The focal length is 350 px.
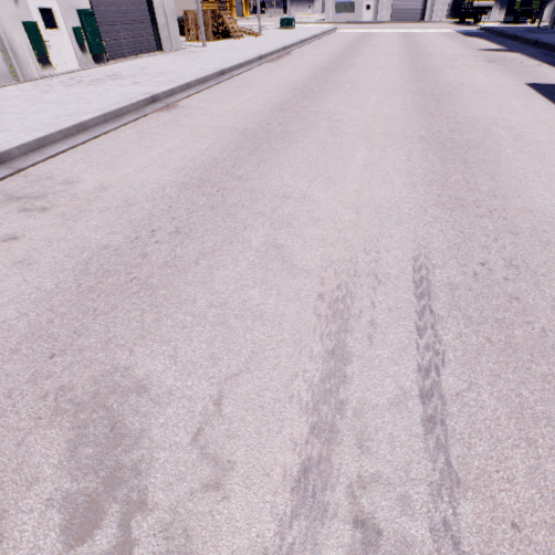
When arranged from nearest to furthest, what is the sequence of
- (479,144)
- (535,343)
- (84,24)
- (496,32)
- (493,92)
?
(535,343)
(479,144)
(493,92)
(84,24)
(496,32)

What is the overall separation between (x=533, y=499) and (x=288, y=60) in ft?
66.3

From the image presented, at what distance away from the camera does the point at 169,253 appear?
13.1ft

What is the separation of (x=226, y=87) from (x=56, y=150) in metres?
7.00

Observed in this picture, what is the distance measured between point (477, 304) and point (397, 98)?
29.3ft

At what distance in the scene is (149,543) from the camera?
72.0 inches

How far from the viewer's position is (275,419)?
7.59ft

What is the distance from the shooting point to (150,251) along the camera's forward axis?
405cm

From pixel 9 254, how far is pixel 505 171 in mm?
6886

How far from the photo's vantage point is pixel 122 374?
2.70m

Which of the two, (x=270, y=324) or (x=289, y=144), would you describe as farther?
(x=289, y=144)

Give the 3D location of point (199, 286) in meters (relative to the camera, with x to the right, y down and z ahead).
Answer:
(-0.74, 0.09, 3.49)

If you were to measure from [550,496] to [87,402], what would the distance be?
289cm

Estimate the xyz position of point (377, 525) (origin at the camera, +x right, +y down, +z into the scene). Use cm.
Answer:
(52, 129, 179)

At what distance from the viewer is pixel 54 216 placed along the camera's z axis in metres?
4.87

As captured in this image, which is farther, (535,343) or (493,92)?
(493,92)

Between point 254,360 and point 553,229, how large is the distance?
3.87m

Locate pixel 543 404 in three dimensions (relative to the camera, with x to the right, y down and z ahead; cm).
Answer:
(179, 85, 225)

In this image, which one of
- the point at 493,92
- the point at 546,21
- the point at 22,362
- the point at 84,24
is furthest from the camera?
the point at 546,21

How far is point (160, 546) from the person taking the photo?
1814mm

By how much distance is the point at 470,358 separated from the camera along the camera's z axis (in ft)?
8.48

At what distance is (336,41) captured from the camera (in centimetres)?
2681

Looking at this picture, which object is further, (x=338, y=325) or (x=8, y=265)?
(x=8, y=265)
